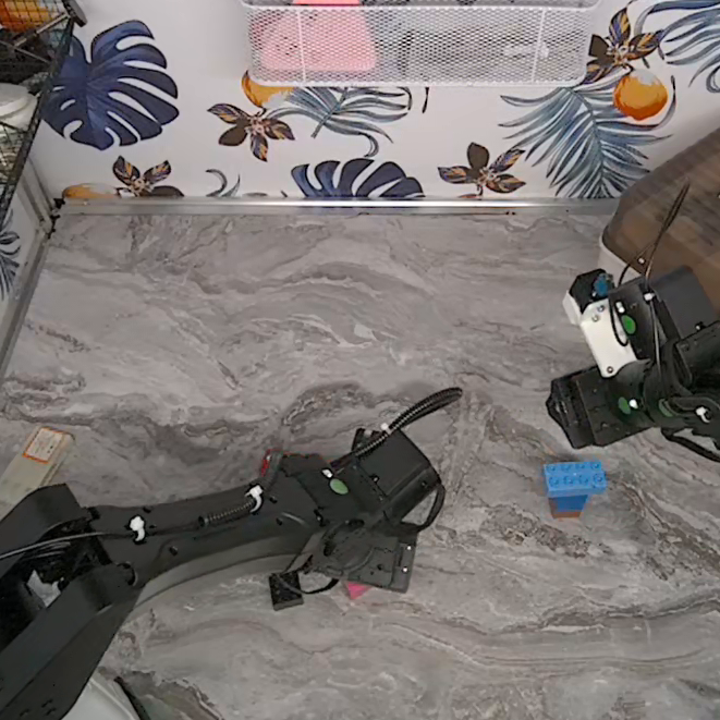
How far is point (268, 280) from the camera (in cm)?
114.8
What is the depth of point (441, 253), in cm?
118.7
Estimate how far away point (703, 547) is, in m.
0.908
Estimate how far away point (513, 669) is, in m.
0.829
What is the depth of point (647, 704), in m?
0.808
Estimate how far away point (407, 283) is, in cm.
114.9
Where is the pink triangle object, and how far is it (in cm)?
(314, 33), 89.3 cm
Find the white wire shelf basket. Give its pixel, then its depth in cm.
(440, 13), 103.6 cm
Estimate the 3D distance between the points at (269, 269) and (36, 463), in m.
0.398
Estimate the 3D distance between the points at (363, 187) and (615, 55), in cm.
41.8
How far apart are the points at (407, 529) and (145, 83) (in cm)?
70.2
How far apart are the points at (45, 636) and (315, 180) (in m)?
0.903
